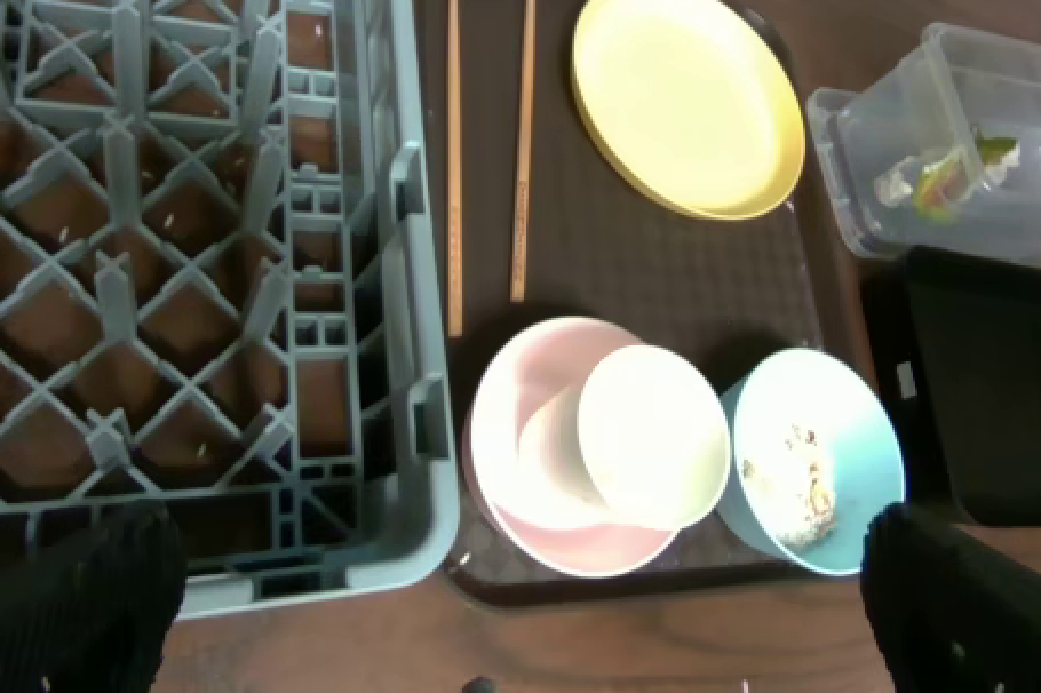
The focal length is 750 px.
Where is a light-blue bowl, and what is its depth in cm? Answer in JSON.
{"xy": [799, 387], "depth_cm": 44.0}
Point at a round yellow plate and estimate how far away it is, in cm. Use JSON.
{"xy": [682, 88], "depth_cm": 51.6}
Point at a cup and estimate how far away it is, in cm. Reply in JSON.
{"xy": [623, 440], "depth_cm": 30.7}
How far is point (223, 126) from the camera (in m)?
0.36
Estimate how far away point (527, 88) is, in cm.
46.1
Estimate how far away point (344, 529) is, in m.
0.32
